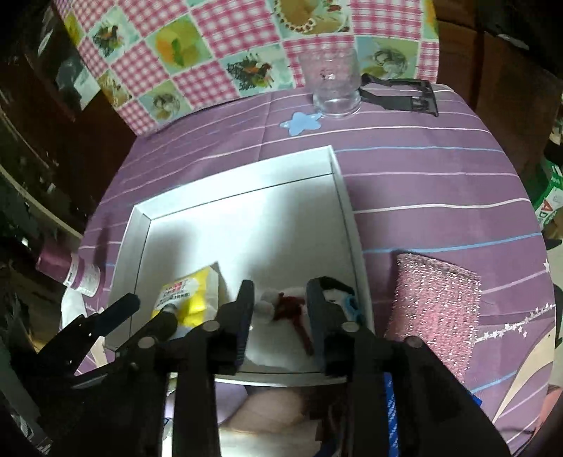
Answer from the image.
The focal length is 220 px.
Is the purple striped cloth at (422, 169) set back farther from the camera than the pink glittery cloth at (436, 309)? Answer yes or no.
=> yes
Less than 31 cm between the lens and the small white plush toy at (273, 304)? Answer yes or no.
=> yes
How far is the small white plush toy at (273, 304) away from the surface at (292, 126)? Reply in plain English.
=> It comes to 25.9 cm.
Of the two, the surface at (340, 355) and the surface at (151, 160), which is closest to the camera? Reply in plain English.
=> The surface at (340, 355) is nearer the lens.
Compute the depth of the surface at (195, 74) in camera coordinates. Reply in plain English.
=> It's roughly 33.4 cm from the lens.
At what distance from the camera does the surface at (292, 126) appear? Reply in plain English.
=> It's about 29.3 cm away.
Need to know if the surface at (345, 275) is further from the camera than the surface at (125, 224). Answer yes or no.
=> no
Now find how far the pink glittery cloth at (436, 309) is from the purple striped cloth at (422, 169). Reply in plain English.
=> 15.2 cm
